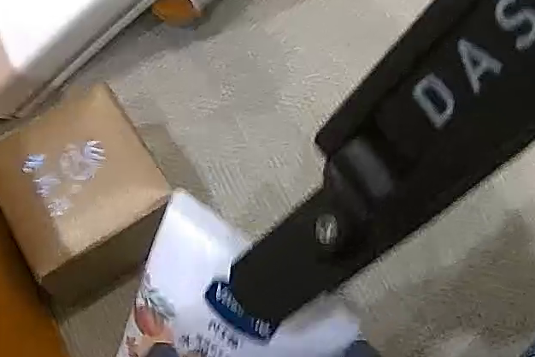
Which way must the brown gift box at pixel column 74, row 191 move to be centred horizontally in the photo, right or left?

right

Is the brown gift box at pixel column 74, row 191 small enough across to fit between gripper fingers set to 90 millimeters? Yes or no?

Yes

